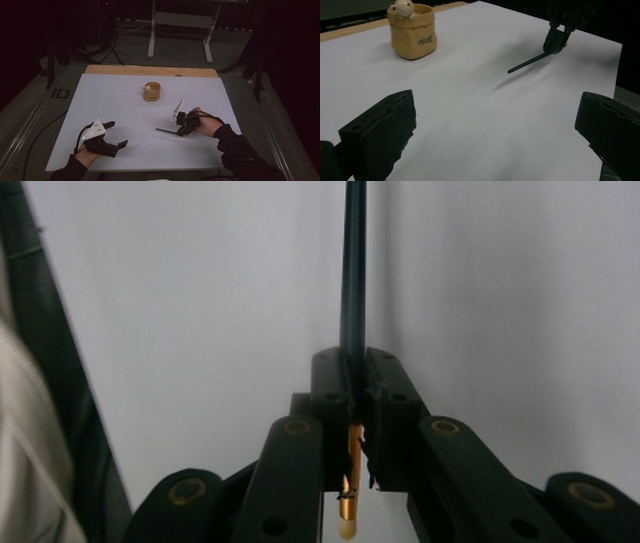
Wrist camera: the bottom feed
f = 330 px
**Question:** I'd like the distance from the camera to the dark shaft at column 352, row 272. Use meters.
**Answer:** 0.093 meters

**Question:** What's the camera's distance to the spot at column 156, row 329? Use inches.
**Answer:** 6.1 inches

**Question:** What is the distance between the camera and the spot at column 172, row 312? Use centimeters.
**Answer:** 15.4 centimeters

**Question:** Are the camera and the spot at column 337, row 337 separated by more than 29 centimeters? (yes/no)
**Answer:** No

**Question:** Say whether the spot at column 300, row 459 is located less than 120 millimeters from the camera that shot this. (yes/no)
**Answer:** Yes

